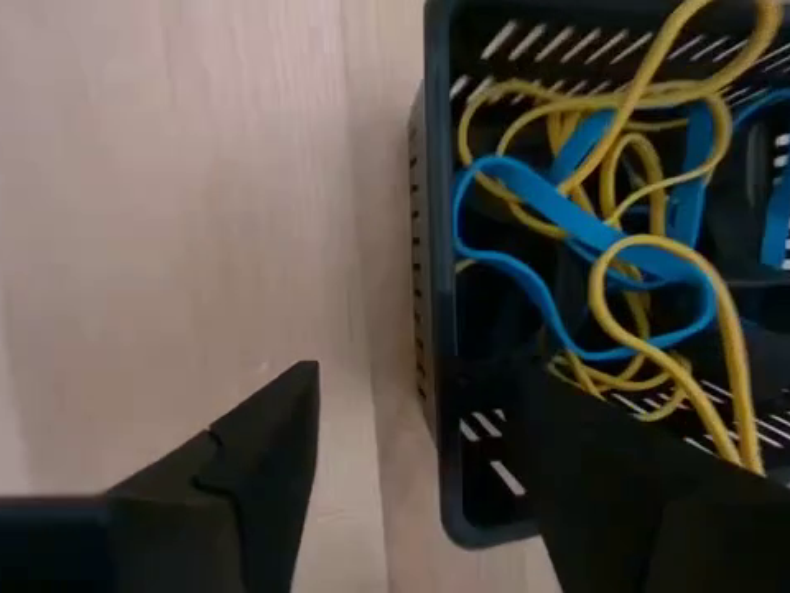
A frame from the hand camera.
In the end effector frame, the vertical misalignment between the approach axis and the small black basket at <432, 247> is 0.03 m up.
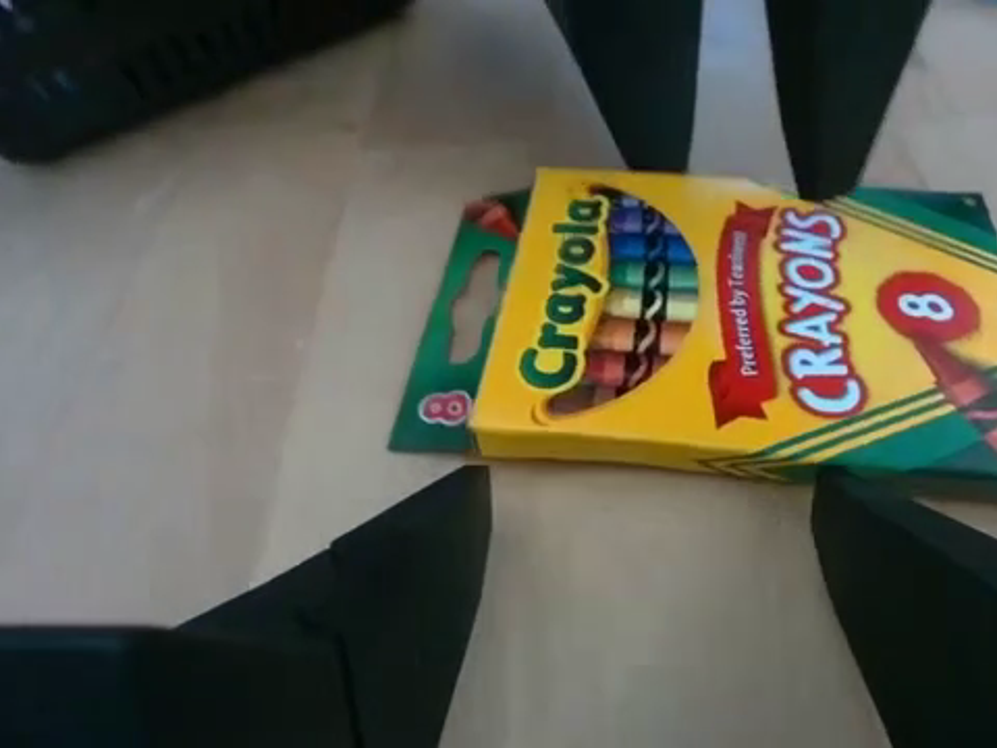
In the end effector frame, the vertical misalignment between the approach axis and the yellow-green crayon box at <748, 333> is 0.02 m up.
